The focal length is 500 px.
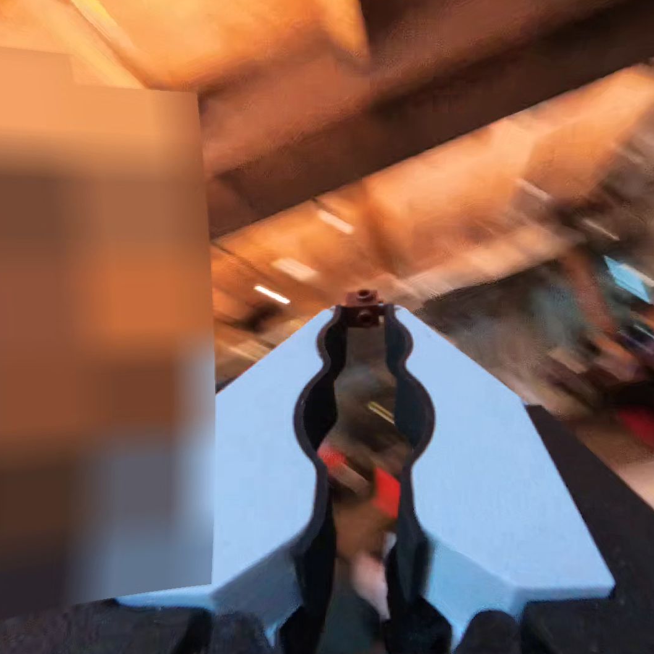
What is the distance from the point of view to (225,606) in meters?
0.063

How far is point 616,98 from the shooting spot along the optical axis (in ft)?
14.392

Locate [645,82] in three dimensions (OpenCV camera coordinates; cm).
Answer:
(279.5, -211.4, 420.2)

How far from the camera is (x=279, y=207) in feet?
11.545

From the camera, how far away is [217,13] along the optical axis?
296.9cm

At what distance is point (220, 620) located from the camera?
0.198ft

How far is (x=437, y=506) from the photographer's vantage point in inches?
2.85

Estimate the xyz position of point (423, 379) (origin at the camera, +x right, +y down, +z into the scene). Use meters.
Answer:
(0.020, 0.011, 0.101)

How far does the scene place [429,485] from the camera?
0.249ft

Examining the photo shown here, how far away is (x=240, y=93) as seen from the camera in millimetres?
3458

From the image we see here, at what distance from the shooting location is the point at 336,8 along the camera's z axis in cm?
284.2

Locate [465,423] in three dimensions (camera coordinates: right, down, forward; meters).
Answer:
(0.026, 0.018, 0.088)
